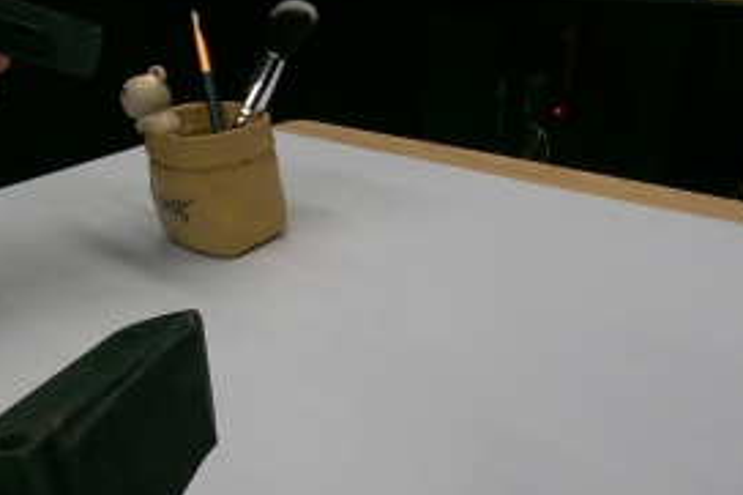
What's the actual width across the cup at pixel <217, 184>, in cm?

Approximately 7.8 centimeters.

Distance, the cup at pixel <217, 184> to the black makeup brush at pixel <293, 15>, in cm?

The distance is about 10.9 centimeters.

